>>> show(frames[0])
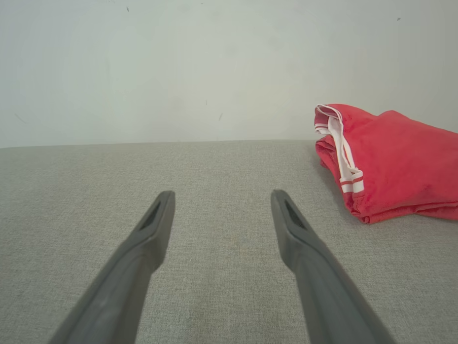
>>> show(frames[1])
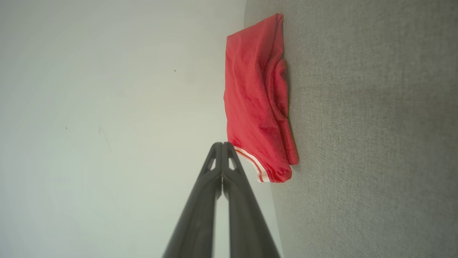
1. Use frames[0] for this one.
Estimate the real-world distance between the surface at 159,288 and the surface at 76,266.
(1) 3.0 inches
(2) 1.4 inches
1
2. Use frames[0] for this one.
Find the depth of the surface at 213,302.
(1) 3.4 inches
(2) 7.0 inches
2
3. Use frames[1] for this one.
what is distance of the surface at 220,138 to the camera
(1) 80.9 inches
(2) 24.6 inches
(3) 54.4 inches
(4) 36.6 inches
2
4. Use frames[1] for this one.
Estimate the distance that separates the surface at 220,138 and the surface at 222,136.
0.5 inches
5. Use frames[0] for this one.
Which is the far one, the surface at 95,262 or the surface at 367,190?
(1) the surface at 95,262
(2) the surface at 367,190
2
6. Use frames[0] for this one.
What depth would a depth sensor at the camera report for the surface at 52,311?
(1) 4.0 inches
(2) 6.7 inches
2
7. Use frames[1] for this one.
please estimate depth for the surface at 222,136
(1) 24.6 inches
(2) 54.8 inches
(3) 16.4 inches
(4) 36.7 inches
1
